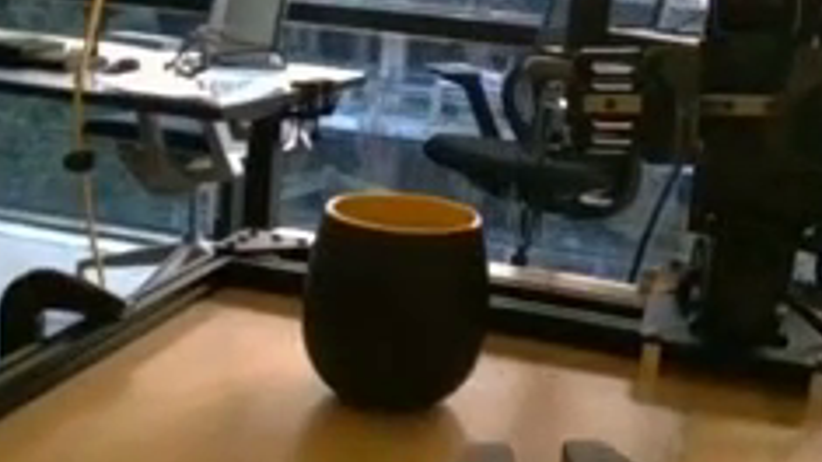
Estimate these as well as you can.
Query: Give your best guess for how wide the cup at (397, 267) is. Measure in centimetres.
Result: Roughly 9.9 cm.
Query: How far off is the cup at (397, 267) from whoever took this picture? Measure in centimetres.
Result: Estimated at 59.3 cm.
